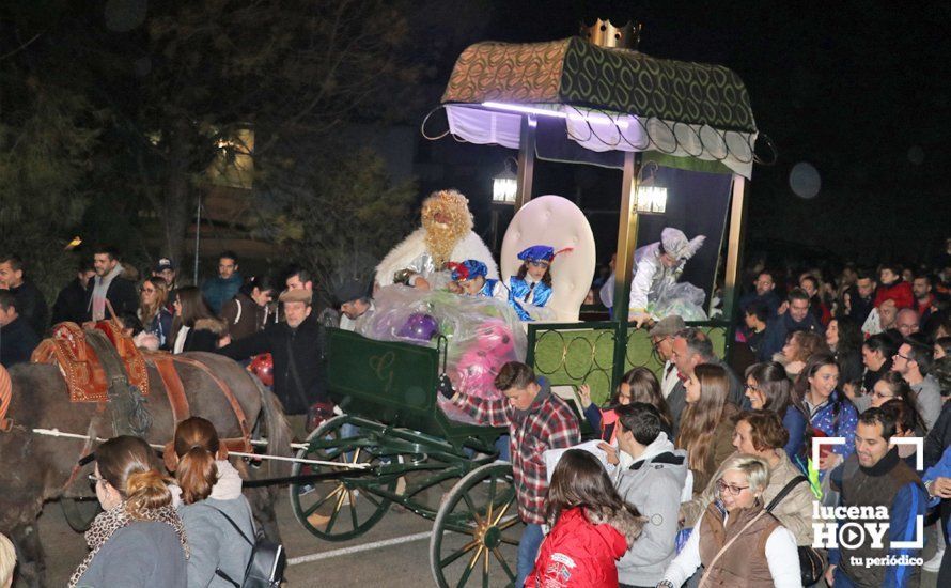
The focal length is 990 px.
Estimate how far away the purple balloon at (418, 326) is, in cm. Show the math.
Edges: (398, 332), (439, 332)
True size ≈ 27.7 cm
Apparent size = 439 - 398 = 41 px
Distance from the camera = focal length · true size / apparent size = 990 · 27.7 / 41 = 668.9 cm
